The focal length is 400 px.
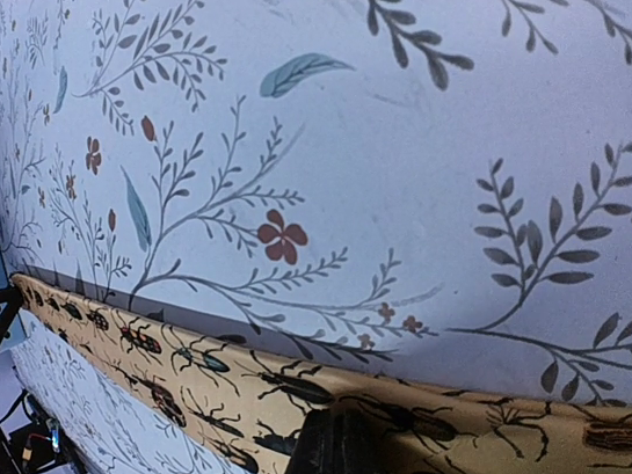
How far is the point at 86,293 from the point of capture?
18.7cm

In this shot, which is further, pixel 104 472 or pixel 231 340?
pixel 104 472

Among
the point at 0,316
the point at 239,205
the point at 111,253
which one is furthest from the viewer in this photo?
the point at 0,316

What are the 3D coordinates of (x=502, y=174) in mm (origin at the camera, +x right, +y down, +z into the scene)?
(33, -11, 64)

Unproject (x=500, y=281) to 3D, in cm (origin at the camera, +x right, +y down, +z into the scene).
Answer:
(3.5, 0.9, 6.9)

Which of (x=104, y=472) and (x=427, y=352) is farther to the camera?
(x=104, y=472)

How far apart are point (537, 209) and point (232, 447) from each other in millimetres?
123

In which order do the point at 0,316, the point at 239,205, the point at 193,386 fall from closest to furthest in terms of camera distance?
the point at 239,205
the point at 193,386
the point at 0,316

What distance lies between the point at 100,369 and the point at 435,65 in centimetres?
21.5

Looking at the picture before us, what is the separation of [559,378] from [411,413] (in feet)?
0.111

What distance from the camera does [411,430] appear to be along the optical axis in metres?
0.084

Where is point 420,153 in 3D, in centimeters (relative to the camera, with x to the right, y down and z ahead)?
(2.0, -1.6, 7.2)

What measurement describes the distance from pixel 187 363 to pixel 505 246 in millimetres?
103

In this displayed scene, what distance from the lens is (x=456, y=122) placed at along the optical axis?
66mm

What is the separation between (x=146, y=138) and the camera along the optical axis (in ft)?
0.394

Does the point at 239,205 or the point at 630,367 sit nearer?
the point at 630,367

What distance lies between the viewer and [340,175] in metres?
0.083

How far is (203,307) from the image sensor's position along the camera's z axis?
0.403 ft

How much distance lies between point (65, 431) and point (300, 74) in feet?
1.664

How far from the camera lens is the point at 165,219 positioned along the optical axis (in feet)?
0.406

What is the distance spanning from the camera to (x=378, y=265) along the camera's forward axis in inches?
3.27

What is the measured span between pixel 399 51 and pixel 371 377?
71 millimetres

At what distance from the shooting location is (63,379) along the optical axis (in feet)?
0.941
